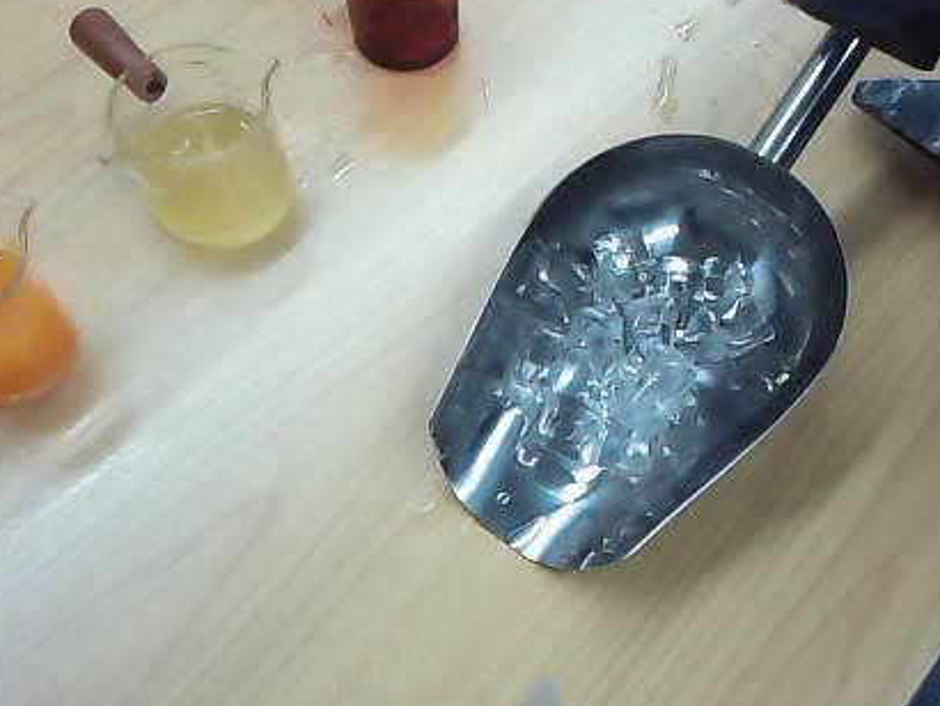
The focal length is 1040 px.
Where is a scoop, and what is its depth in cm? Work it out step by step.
Position in the image: (700, 195)
Opposite edges: (566, 178), (793, 405)
Size in the image = √((793 - 566)² + (405 - 178)²) = 321 px
Real size ≈ 12.1 cm
Depth = focal length × real size / size in the image = 1040 × 12.1 / 321 = 39.2 cm
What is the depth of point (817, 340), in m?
0.370
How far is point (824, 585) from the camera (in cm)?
37.5
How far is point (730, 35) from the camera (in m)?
0.498
